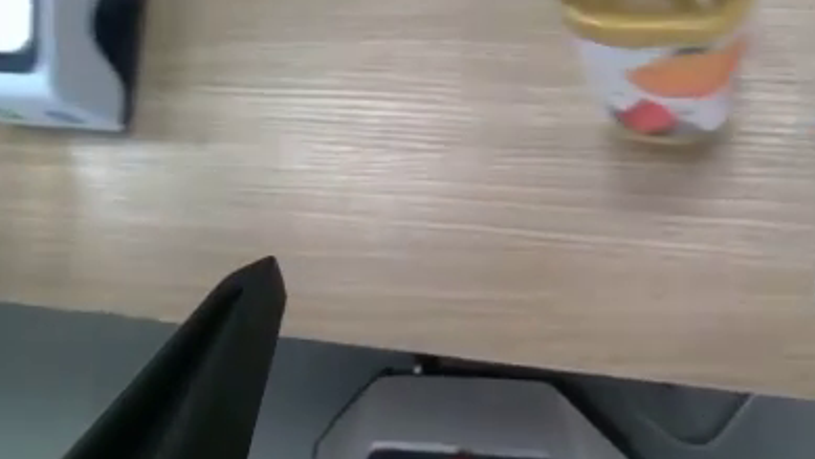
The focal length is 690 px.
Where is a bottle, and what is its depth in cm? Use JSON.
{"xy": [654, 3], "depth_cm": 19.3}
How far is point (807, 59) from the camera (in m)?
0.326
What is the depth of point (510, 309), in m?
0.359
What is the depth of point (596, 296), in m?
0.347
